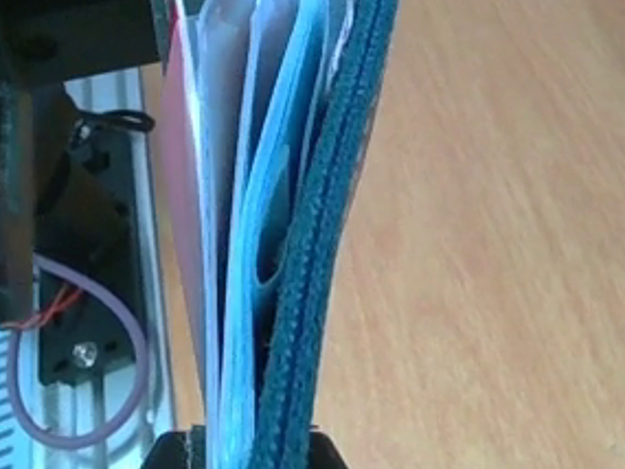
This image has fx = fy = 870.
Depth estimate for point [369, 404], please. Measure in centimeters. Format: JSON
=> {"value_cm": 43.0}
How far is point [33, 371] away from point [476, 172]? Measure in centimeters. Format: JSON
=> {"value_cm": 28.5}
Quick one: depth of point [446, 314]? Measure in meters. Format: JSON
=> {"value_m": 0.438}
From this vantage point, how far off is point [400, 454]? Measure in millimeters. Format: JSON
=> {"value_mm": 411}
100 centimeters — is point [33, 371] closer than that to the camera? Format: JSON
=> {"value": true}
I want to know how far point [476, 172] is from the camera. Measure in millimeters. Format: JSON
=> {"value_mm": 475}
